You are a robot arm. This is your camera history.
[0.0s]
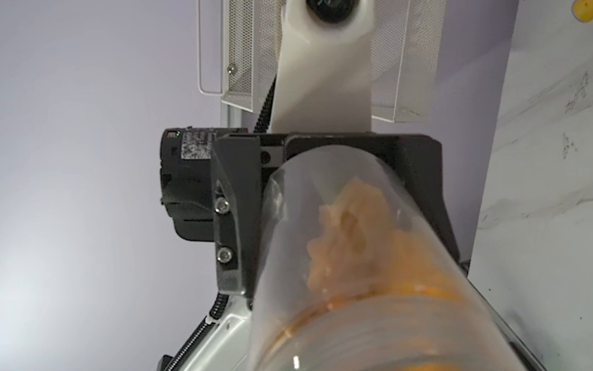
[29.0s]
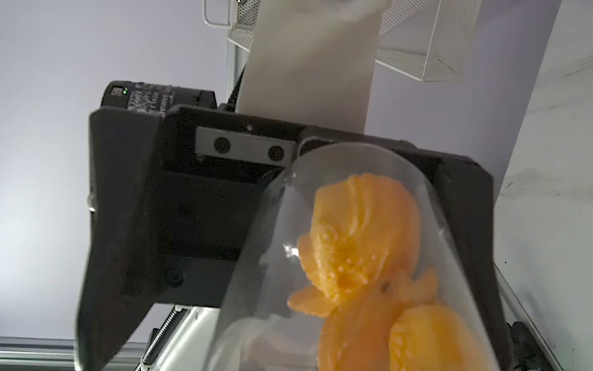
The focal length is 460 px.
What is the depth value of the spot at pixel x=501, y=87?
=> 26.2 in
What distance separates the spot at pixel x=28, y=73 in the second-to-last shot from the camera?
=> 26.9 in
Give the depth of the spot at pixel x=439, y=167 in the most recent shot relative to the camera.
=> 6.6 in
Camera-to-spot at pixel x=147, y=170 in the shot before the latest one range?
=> 28.5 in
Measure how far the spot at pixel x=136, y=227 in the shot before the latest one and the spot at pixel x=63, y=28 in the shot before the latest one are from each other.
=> 10.6 in
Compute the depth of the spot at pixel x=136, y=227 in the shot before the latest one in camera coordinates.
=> 29.3 in
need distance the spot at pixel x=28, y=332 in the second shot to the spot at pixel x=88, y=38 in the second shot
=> 19.4 in
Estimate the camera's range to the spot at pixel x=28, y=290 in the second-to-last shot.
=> 30.0 in
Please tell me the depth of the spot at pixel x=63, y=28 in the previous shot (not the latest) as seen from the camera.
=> 26.5 in
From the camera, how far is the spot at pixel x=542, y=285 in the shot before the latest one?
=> 21.0 in
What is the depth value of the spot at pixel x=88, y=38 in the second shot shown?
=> 25.0 in
